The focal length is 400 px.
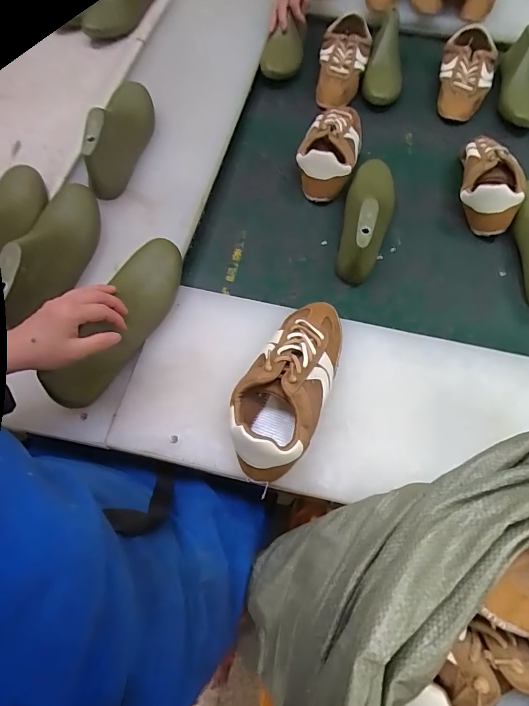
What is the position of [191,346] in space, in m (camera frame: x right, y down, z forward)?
(-0.099, -0.009, 0.541)

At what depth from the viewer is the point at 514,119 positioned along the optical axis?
80.4 centimetres

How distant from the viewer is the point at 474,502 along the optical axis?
0.293m

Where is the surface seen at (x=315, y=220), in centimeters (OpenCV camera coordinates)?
(9.1, -23.3, 70.5)

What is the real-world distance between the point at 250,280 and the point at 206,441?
27.1 centimetres

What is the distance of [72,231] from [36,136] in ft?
1.028

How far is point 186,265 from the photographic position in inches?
25.98

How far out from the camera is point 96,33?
801 mm

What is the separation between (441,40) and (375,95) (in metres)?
0.265

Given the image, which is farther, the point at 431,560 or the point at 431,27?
the point at 431,27

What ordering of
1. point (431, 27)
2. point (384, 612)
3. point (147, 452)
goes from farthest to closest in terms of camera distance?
point (431, 27), point (147, 452), point (384, 612)

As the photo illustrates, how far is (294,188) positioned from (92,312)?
1.516 ft

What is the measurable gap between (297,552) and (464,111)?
0.897 m

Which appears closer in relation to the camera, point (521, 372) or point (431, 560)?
point (431, 560)

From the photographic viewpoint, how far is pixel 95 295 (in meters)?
0.453

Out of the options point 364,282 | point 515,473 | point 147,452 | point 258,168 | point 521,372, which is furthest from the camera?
point 258,168

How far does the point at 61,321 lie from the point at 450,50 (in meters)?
0.980

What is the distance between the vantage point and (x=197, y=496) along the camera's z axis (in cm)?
51.0

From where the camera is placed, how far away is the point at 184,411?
0.501 metres

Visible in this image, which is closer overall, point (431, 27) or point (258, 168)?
point (258, 168)

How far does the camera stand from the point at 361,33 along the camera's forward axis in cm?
80.6

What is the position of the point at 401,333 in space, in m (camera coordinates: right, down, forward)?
(0.194, -0.028, 0.568)

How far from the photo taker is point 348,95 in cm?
81.7
